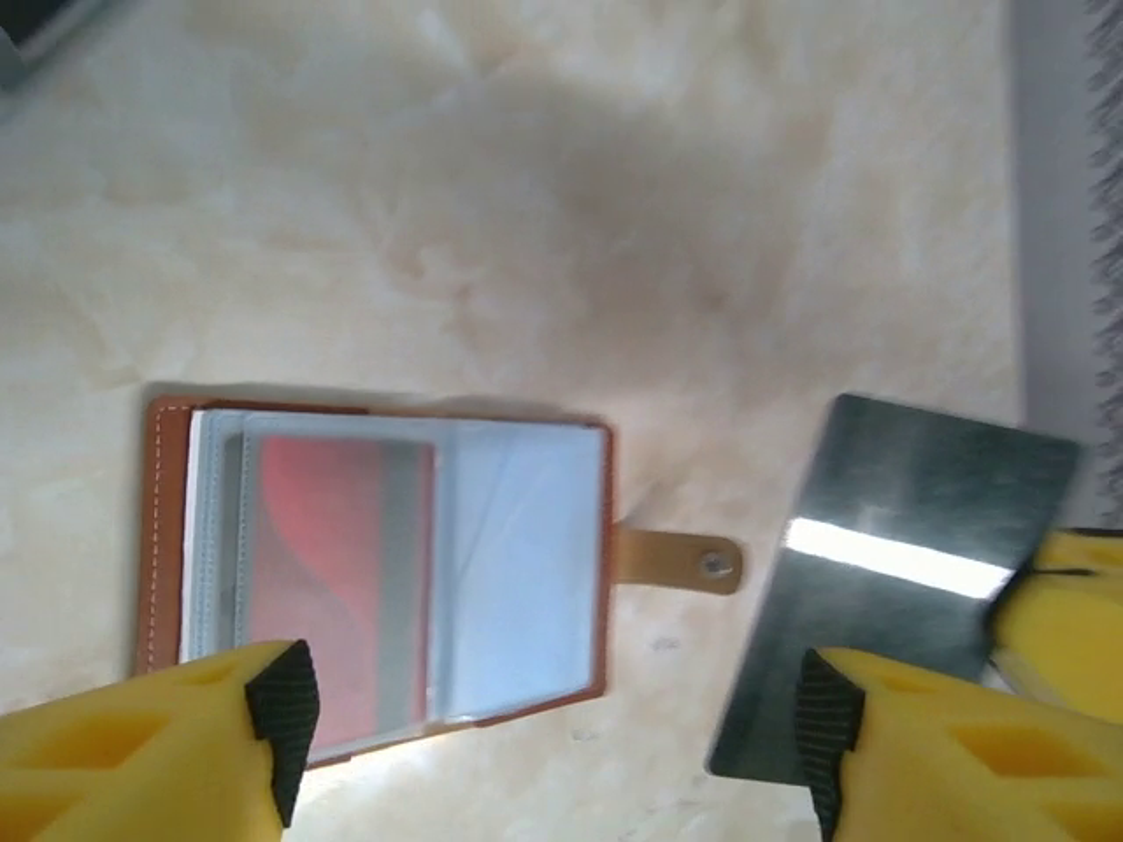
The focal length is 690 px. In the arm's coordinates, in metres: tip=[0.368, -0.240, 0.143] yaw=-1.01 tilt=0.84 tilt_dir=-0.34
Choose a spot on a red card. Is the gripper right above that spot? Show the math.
Red card: pixel (334, 570)
Going straight down, the gripper lands at: (269, 566)
Error right in the picture: about 0.018 m
Error up in the picture: about -0.003 m
Picture right, in the arm's axes = (cos(yaw), sin(yaw)) = (cos(-1.01), sin(-1.01)) = (0.532, -0.847)
Picture up, in the arm's axes = (-sin(yaw), cos(yaw)) = (0.847, 0.532)
Move = error right * picture right + error up * picture up = 0.018 * (0.532, -0.847) + (-0.003) * (0.847, 0.532) = (0.007, -0.017) m
Target = tip + move = (0.368, -0.240) + (0.007, -0.017) = (0.375, -0.257) m
Distance to move = sqrt(0.007^2 + (-0.017)^2) = 0.018 m
Lined up (within 0.02 m)? 0.018 < 0.02, so yes
